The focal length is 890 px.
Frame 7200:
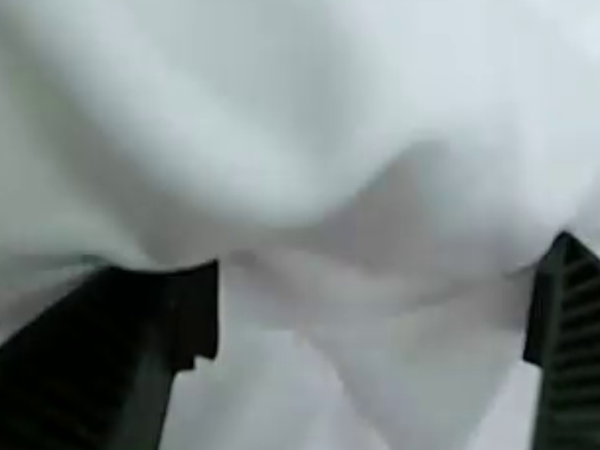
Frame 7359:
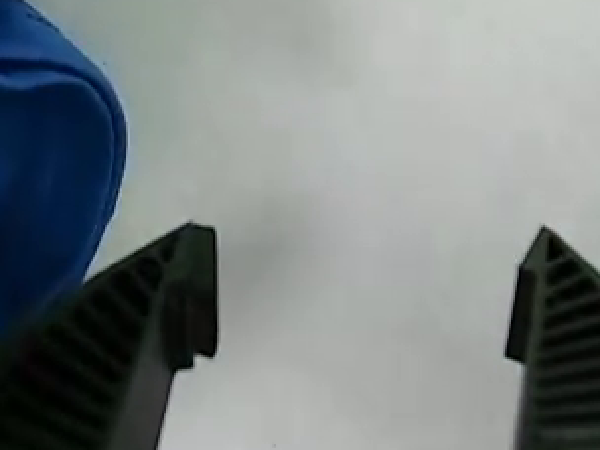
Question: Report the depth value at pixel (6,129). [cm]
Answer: 17.4 cm

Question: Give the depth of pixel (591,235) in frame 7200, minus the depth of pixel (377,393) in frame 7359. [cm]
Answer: -2.9 cm

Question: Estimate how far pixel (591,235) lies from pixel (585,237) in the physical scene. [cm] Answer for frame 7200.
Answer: 0.1 cm

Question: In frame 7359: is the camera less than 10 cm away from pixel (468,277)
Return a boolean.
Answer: False

